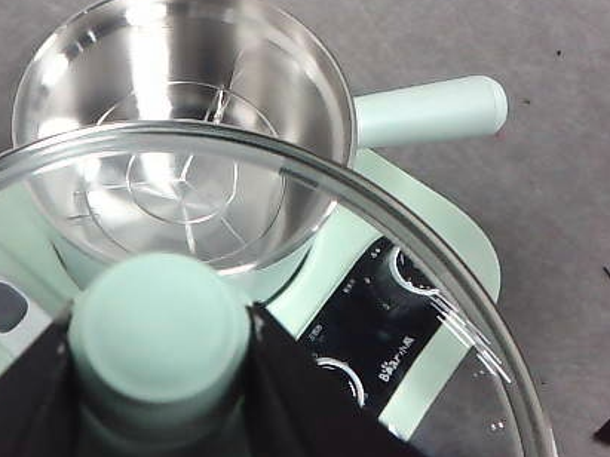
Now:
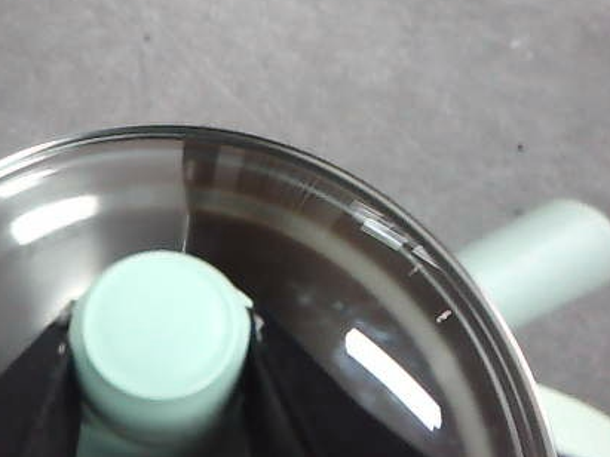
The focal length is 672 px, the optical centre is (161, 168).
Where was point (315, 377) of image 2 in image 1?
on the gripper
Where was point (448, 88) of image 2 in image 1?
out of view
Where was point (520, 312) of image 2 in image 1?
[416, 133]
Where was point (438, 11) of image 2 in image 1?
out of view
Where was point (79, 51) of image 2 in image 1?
out of view
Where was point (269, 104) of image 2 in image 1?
out of view
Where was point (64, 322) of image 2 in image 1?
on the gripper
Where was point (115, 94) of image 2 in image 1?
out of view
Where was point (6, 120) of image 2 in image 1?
out of view
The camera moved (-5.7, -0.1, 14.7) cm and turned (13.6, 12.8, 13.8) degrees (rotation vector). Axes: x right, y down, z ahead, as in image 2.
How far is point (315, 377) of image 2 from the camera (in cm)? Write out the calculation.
Same point in image 1: it moves with the camera, so can't triangulate
Depth by eye ≈ 9.3 cm
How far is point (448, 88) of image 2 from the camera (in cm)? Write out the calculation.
Same point in image 1: out of view, so can't triangulate
Depth by eye ≈ 43.9 cm
